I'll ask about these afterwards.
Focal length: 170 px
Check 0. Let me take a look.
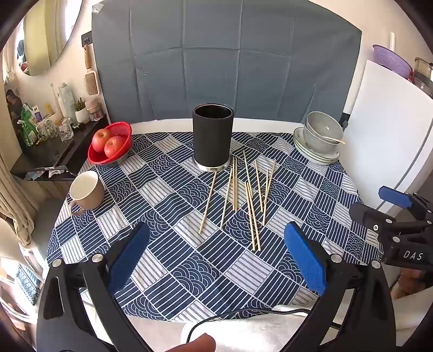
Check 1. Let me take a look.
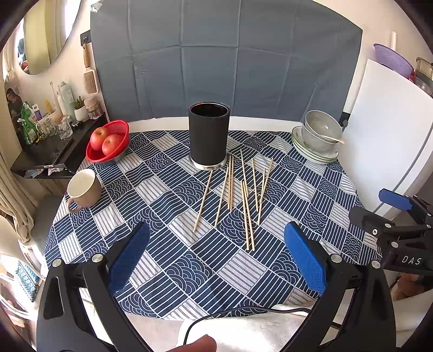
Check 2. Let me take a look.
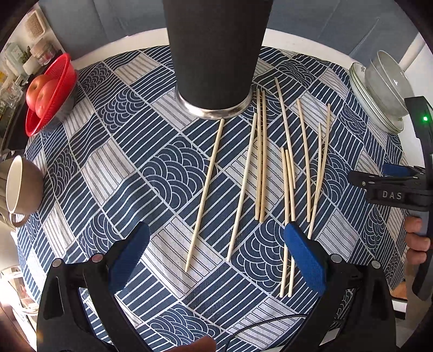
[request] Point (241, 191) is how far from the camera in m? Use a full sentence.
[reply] From the viewpoint of this photo, point (241, 191) is 0.191 m away.
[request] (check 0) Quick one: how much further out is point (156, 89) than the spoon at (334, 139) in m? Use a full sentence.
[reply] Relative to the camera, point (156, 89) is deeper than the spoon at (334, 139) by 0.135 m.
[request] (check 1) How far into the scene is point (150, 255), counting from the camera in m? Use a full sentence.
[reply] The estimated depth of point (150, 255) from the camera is 0.305 m.
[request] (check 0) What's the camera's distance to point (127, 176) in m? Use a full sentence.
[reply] Point (127, 176) has a depth from the camera of 0.451 m.
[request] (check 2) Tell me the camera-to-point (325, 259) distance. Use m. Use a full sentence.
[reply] Looking through the camera, point (325, 259) is about 0.066 m away.
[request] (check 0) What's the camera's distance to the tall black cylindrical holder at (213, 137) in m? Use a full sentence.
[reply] Relative to the camera, the tall black cylindrical holder at (213, 137) sits at a depth of 0.408 m.
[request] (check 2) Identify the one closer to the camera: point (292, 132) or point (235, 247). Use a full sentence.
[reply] Measured from the camera, the closer of point (292, 132) and point (235, 247) is point (235, 247).
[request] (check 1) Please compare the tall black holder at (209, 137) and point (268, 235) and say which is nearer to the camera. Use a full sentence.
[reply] Of the tall black holder at (209, 137) and point (268, 235), nearest the camera position is point (268, 235).
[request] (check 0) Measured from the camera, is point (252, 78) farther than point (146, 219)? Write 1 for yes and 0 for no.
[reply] 1
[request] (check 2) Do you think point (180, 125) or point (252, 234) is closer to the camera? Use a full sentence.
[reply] Comparing how far point (180, 125) and point (252, 234) are from the camera, the nearer is point (252, 234).
